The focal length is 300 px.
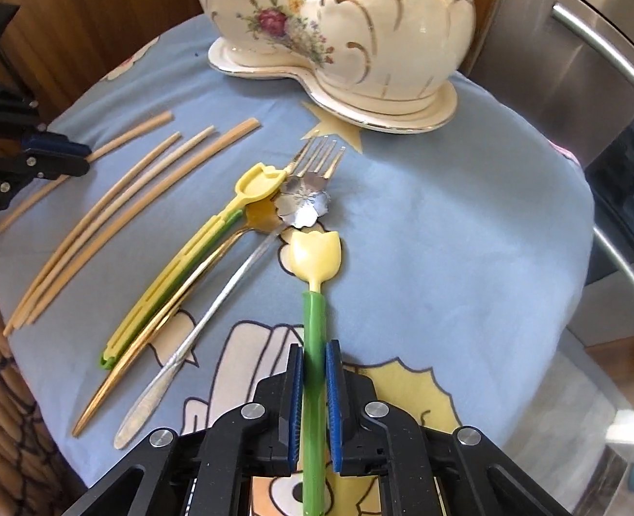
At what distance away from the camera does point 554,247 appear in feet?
0.478

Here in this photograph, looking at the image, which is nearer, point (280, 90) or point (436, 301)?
point (436, 301)

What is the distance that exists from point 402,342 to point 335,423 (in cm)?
6.4

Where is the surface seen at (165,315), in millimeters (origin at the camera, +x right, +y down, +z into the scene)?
(-72, 26, 127)

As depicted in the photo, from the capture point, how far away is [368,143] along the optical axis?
0.168 metres

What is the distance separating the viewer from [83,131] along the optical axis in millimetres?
179

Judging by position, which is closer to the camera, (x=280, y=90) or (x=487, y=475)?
(x=487, y=475)

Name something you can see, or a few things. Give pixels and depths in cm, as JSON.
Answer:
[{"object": "yellow-green utensil", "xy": [180, 280], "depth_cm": 13.2}, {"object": "gold spoon", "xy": [136, 345], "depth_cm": 11.9}, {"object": "white floral holder", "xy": [340, 22], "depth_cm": 10.1}, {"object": "silver flower spoon", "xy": [304, 199], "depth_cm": 14.3}, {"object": "fork", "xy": [321, 153], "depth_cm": 15.6}, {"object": "yellow tulip spoon", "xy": [316, 255], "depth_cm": 13.7}]

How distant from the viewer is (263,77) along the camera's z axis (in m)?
0.181

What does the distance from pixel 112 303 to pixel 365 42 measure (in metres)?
0.176

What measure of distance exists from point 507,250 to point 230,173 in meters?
0.162

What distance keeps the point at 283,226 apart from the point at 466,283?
0.317 feet

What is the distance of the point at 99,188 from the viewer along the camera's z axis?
0.519 ft

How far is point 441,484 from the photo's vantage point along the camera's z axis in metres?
0.058

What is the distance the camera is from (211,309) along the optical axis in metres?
0.132

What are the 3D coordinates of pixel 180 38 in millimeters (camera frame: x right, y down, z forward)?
(-134, -222, 216)

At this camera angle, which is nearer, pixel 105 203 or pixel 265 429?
pixel 265 429

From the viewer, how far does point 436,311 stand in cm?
13.2
